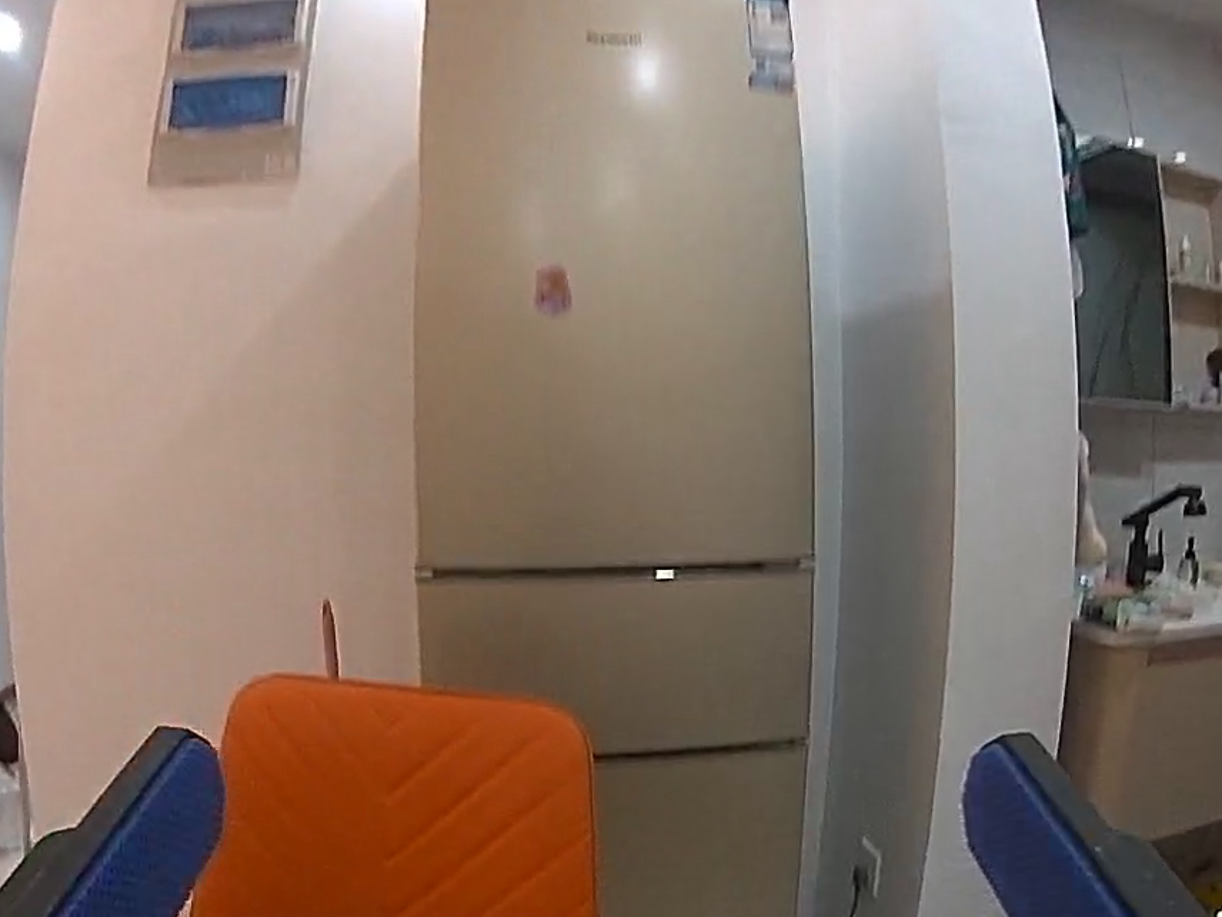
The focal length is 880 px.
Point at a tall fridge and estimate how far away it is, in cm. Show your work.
Pixel: (611, 194)
Endpoints: (419, 507), (813, 501)
Apparent span = √((813 − 419)² + (507 − 501)²) = 394 px
Actual span ≈ 50.1 cm
Depth = focal length × actual span ÷ apparent span = 880 × 50.1 ÷ 394 = 111.9 cm
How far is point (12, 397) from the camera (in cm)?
147.5
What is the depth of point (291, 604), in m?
1.543
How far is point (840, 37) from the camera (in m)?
1.540
